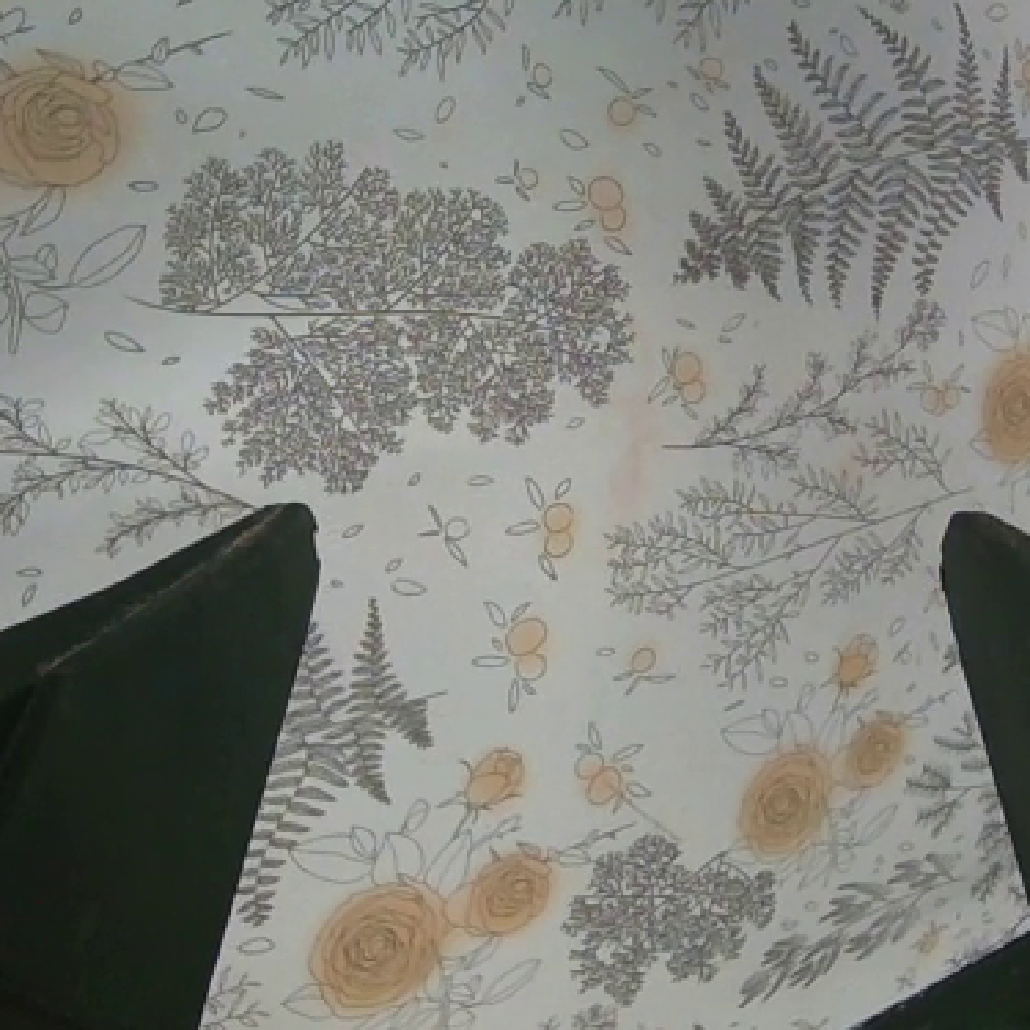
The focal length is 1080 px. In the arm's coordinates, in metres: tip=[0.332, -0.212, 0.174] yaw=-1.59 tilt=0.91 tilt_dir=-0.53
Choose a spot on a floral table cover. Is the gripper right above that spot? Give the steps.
Floral table cover: pixel (644, 226)
Spot straight below the gripper: (319, 410)
Gap right in the picture ≈ 0.096 m
Gap up in the picture ≈ 0.049 m
Picture right, in the arm's axes = (cos(yaw), sin(yaw)) = (cos(-1.59), sin(-1.59)) = (-0.019, -1.000)
Picture up, in the arm's axes = (-sin(yaw), cos(yaw)) = (1.000, -0.019)
Move = gap right · picture right + gap up · picture up = 0.096 · (-0.019, -1.000) + 0.049 · (1.000, -0.019) = (0.047, -0.097) m
Target = tip + move = (0.332, -0.212) + (0.047, -0.097) = (0.379, -0.309) m
Distance to move = √(0.047² + (-0.097)²) = 0.108 m
Lined up (within 0.02 m)? 0.108 ≥ 0.02, so no
